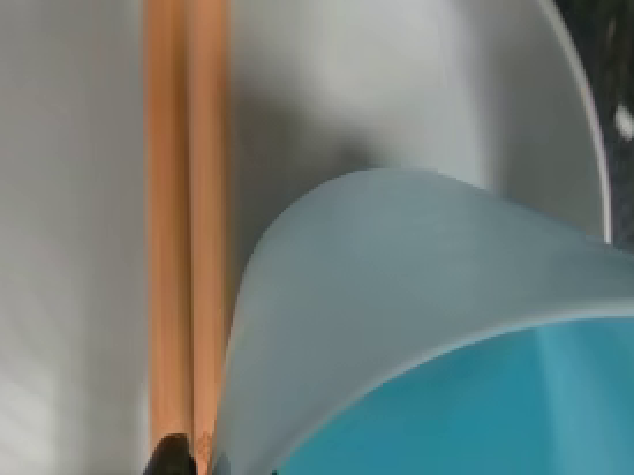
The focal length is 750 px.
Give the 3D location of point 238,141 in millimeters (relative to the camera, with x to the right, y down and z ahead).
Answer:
(-17, -21, 163)

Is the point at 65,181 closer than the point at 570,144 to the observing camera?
Yes

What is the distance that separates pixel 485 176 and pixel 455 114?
1.6cm

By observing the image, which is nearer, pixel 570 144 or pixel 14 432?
pixel 14 432

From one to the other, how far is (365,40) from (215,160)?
4.2cm

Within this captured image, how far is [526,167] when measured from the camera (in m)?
0.178

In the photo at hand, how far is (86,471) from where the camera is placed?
0.163 m

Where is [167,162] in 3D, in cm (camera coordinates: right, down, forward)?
(-3.2, -1.6, 15.8)

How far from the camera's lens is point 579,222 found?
0.182 meters

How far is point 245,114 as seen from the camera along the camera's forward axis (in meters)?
0.162

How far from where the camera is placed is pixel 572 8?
0.584ft

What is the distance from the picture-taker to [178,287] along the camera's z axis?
6.35 inches

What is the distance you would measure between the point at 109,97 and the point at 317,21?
4.8 cm

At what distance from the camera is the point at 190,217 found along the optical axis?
161mm

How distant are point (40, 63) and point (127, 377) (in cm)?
7.0

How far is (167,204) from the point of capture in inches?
6.25

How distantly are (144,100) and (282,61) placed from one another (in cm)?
3.1

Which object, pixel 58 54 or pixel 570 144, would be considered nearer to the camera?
pixel 58 54

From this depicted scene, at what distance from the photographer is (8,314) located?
15.4 cm

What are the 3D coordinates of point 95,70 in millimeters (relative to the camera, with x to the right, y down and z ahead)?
(-47, -35, 153)

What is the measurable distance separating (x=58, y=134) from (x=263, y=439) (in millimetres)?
97
